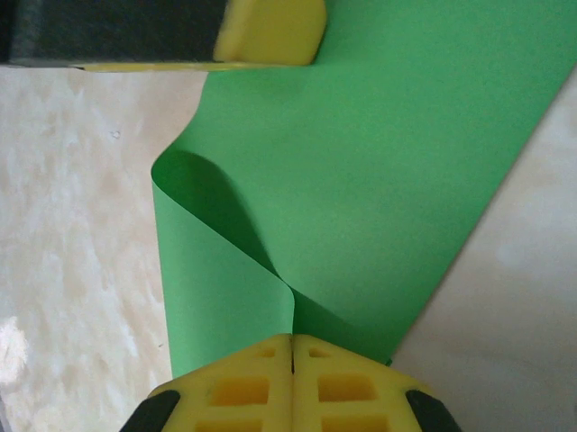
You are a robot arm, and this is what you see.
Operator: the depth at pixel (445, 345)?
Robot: 77mm
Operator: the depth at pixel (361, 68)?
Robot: 94mm
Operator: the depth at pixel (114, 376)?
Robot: 144mm
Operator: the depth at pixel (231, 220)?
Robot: 112mm
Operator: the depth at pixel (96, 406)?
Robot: 150mm
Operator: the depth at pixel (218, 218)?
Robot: 115mm
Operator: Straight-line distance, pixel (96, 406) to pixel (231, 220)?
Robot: 109mm
